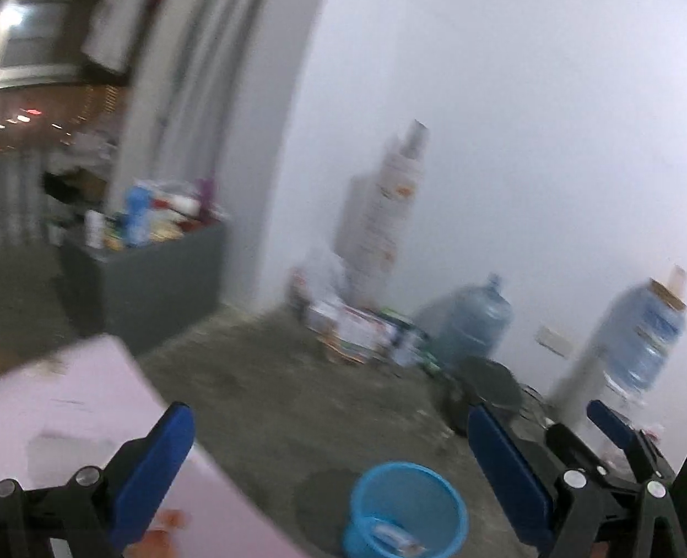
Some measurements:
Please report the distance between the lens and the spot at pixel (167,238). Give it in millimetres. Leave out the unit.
947
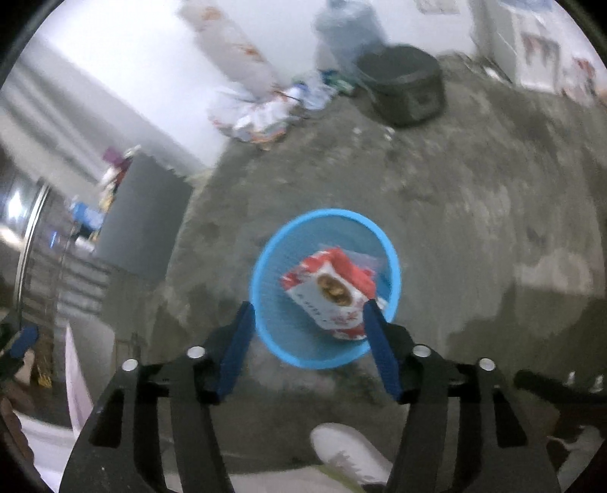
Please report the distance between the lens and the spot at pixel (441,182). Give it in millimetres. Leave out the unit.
592
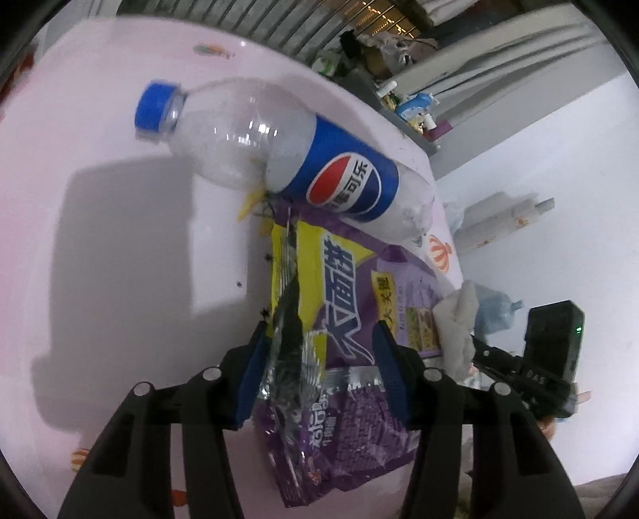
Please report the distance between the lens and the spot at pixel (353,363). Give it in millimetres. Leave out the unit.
123
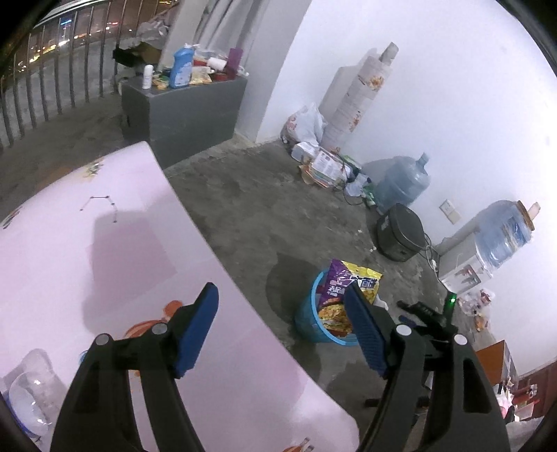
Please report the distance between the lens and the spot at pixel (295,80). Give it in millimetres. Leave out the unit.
982
